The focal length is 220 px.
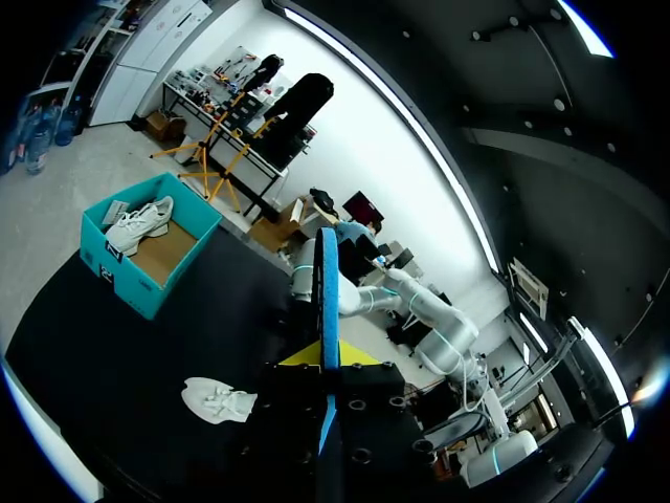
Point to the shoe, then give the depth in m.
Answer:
(218, 400), 0.344 m

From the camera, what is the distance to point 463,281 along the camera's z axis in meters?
4.196

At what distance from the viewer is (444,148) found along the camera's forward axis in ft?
8.272

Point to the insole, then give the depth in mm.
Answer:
(330, 298), 94 mm

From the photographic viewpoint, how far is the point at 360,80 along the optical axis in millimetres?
2333

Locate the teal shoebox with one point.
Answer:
(126, 278)

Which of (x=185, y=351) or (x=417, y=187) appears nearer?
(x=185, y=351)

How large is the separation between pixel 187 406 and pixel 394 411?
527 mm

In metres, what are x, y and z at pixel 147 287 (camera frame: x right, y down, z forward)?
(-0.395, 0.065, 0.344)

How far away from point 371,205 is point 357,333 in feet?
6.028

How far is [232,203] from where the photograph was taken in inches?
105.79

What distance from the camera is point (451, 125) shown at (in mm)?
2337

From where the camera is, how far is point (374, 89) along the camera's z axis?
2.408 meters

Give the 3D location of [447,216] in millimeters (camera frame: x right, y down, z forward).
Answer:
(1989, -705, 3444)

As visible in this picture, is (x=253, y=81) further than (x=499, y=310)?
No

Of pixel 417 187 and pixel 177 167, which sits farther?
pixel 417 187

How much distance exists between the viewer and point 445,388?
3.176ft

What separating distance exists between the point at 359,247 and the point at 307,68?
8.413 ft

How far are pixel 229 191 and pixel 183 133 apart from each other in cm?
132.1

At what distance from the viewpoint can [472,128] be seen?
200.3cm
